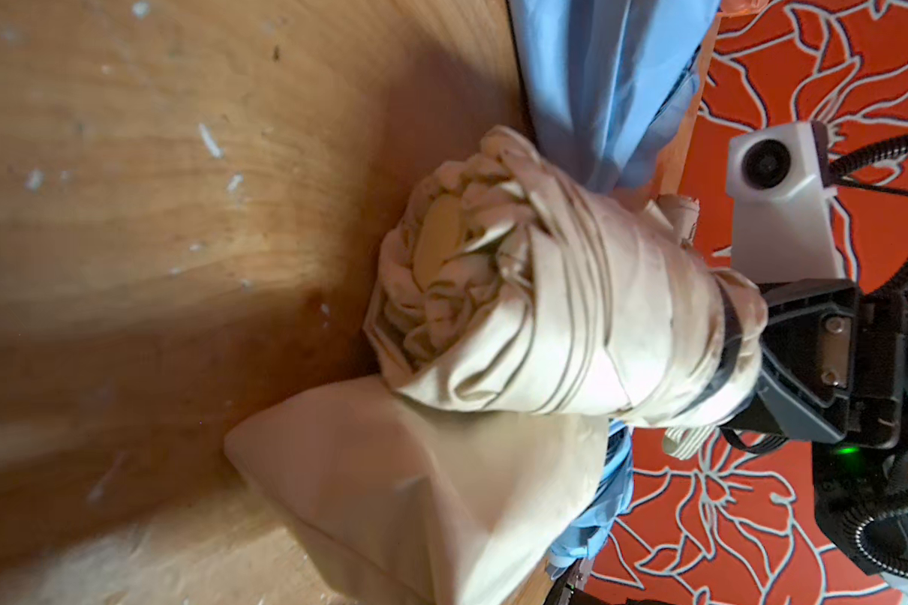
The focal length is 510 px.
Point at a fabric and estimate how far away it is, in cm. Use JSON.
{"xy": [546, 303], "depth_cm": 10.9}
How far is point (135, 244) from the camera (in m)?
0.075
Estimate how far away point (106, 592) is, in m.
0.085
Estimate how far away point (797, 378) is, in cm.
22.1
